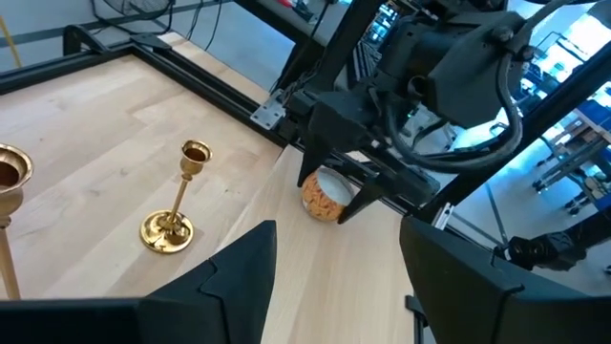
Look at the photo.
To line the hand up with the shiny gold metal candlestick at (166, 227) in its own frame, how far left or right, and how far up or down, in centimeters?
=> The in-plane displacement from the gripper axis to the shiny gold metal candlestick at (166, 227) amounts to 20 cm left and 15 cm down.
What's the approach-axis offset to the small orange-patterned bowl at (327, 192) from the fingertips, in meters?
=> The small orange-patterned bowl at (327, 192) is 0.22 m ahead.
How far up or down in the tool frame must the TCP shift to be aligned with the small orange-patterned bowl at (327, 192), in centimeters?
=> In the gripper frame, the vertical correction needed to align with the small orange-patterned bowl at (327, 192) is 8 cm down.
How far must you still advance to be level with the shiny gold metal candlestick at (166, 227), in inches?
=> About 10 in.
